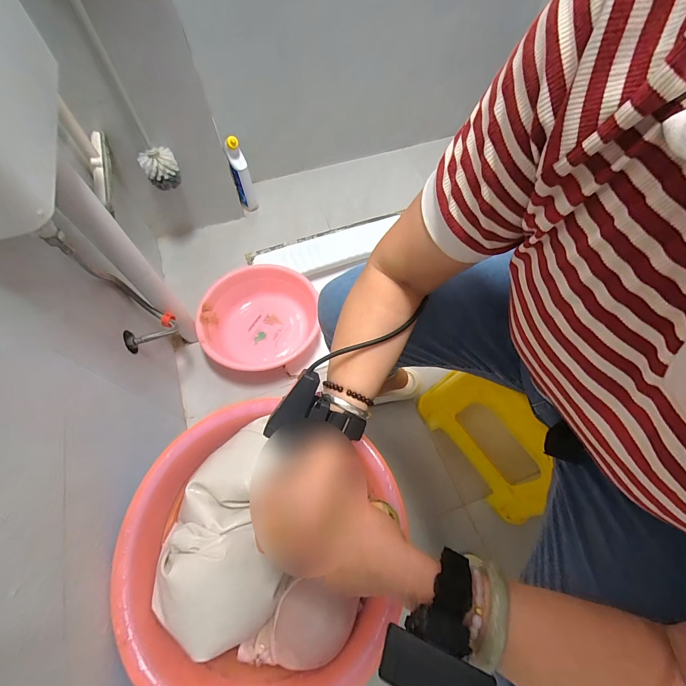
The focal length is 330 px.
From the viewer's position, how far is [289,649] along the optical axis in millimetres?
379

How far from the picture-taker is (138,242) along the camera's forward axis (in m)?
0.913

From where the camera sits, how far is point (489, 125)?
0.192 meters

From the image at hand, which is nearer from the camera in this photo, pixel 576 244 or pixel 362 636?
pixel 576 244

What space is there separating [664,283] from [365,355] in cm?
20.7

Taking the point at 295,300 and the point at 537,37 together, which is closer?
the point at 537,37

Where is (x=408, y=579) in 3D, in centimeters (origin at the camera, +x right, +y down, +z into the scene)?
(5.1, 18.4, 25.4)

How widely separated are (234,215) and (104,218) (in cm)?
53.5

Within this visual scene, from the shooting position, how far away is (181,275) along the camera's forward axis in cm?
97.2

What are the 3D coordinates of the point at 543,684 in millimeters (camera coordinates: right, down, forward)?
(135, 230, 219)

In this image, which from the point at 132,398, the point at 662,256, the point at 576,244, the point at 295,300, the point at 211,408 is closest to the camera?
the point at 662,256

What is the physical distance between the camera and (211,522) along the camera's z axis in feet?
1.347

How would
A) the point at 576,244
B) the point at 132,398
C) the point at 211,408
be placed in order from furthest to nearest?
the point at 211,408 → the point at 132,398 → the point at 576,244

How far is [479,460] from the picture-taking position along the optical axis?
650mm

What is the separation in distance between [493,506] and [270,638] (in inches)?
19.32

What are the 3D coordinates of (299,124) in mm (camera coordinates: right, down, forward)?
(-146, -728, 1087)

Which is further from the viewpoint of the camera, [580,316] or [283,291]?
[283,291]

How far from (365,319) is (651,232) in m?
0.200

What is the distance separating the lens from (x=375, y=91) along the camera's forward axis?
1046mm

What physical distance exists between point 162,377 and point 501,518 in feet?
2.641

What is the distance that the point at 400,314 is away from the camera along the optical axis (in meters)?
0.316

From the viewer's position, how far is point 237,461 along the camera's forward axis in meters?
0.437

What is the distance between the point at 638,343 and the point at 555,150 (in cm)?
11.3
